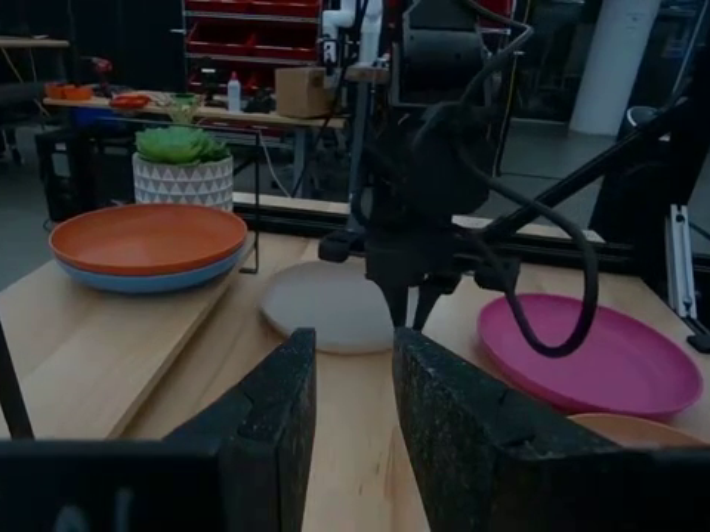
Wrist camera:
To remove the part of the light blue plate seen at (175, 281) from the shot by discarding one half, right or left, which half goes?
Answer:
Left
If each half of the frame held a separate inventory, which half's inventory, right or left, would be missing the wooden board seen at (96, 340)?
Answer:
Right
